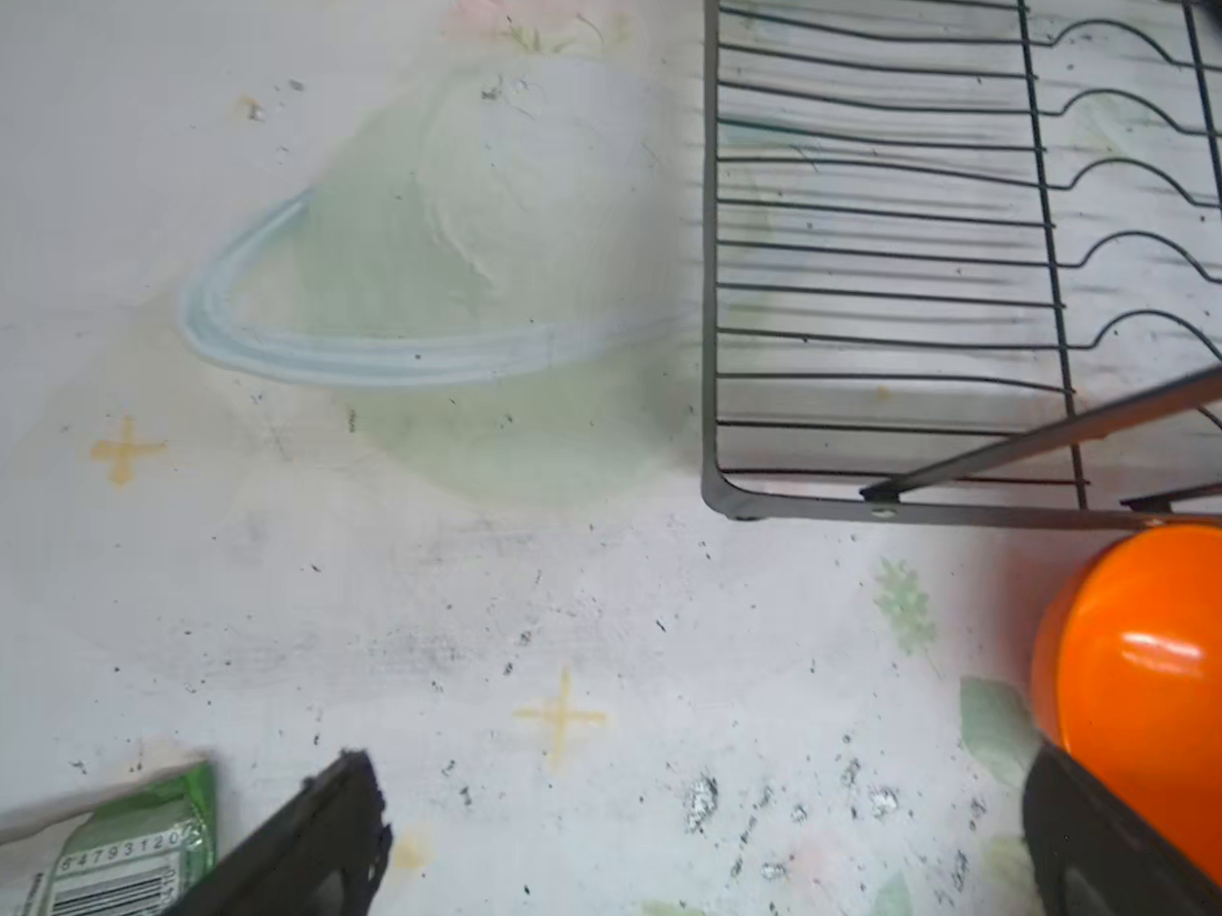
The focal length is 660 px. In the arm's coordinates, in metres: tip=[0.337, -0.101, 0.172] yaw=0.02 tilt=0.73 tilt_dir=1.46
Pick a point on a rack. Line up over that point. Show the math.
Rack: at (1102, 279)
Spot straight below the gripper: (650, 677)
Error right in the picture ≈ 0.208 m
Error up in the picture ≈ 0.160 m
Picture right, in the arm's axes = (cos(yaw), sin(yaw)) = (cos(0.02), sin(0.02)) = (1.000, 0.020)
Picture up, in the arm's axes = (-sin(yaw), cos(yaw)) = (-0.020, 1.000)
Move = error right * picture right + error up * picture up = 0.208 * (1.000, 0.020) + 0.160 * (-0.020, 1.000) = (0.205, 0.164) m
Target = tip + move = (0.337, -0.101) + (0.205, 0.164) = (0.542, 0.063) m
Length of the move = sqrt(0.205^2 + 0.164^2) = 0.263 m
Already lined up (within 0.02 m)? 0.263 >= 0.02, so no
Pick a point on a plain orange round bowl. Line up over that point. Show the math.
Plain orange round bowl: at (1193, 685)
Spot straight below the gripper: (650, 677)
Error right in the picture ≈ 0.212 m
Error up in the picture ≈ -0.006 m
Picture right, in the arm's axes = (cos(yaw), sin(yaw)) = (cos(0.02), sin(0.02)) = (1.000, 0.020)
Picture up, in the arm's axes = (-sin(yaw), cos(yaw)) = (-0.020, 1.000)
Move = error right * picture right + error up * picture up = 0.212 * (1.000, 0.020) + (-0.006) * (-0.020, 1.000) = (0.212, -0.002) m
Target = tip + move = (0.337, -0.101) + (0.212, -0.002) = (0.549, -0.103) m
Length of the move = sqrt(0.212^2 + (-0.002)^2) = 0.212 m
Already lined up (within 0.02 m)? 0.212 >= 0.02, so no
